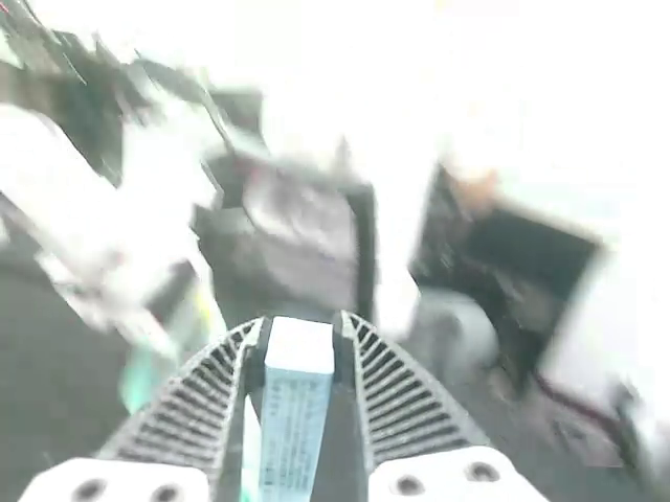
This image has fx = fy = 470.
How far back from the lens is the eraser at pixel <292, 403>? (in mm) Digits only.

123

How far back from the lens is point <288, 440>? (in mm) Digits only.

129

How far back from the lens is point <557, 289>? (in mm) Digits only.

1305

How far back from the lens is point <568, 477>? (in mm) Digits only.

447

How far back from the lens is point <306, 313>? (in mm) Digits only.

594

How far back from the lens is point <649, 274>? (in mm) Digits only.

1193

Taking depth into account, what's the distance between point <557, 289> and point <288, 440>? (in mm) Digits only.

1338

